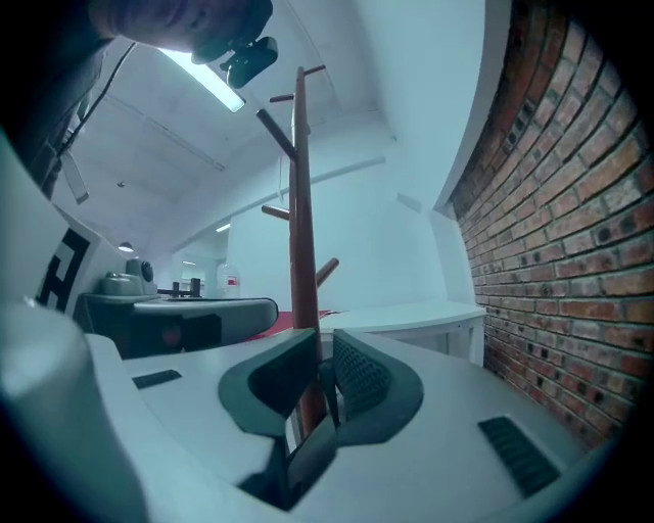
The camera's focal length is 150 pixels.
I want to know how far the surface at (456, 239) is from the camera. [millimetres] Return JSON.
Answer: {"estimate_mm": 875}
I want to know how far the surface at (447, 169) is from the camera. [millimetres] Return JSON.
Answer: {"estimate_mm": 618}
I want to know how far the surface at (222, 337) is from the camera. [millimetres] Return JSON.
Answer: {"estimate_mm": 86}
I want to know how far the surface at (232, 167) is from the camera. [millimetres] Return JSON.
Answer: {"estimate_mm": 2357}
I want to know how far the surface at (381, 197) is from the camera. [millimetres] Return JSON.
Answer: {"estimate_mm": 1271}
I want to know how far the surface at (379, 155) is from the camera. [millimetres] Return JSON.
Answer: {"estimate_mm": 1324}
